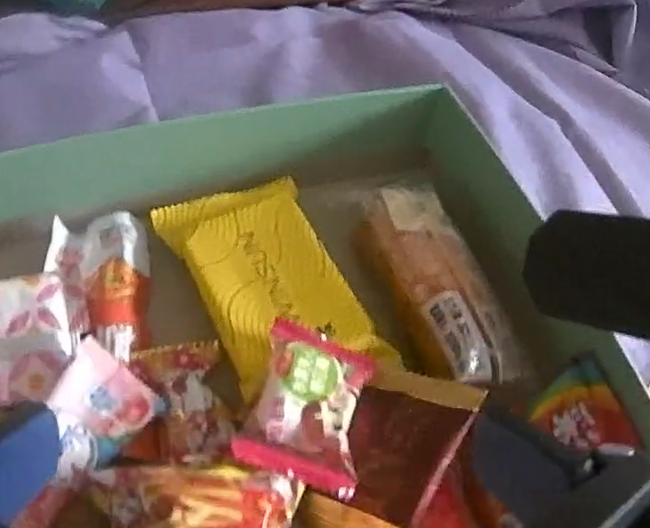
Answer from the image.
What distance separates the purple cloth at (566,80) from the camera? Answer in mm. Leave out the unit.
427

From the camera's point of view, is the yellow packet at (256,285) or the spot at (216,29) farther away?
spot at (216,29)

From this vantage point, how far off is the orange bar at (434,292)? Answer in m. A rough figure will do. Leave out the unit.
0.27

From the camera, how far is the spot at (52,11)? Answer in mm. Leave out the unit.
397

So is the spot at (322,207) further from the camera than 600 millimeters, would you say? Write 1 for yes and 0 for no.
0

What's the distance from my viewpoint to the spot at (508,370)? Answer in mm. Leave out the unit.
256

